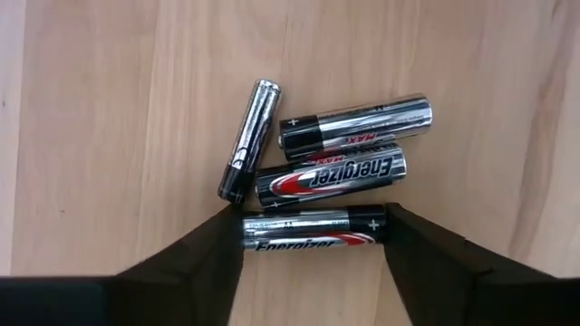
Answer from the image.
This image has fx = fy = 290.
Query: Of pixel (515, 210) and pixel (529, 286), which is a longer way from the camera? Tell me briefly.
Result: I think pixel (515, 210).
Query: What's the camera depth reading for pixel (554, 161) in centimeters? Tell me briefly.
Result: The camera is 9.8cm from pixel (554, 161).
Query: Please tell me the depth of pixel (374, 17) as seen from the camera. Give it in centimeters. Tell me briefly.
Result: Around 9.6cm.
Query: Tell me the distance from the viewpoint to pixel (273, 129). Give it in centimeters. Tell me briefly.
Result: Roughly 10.0cm from the viewpoint.
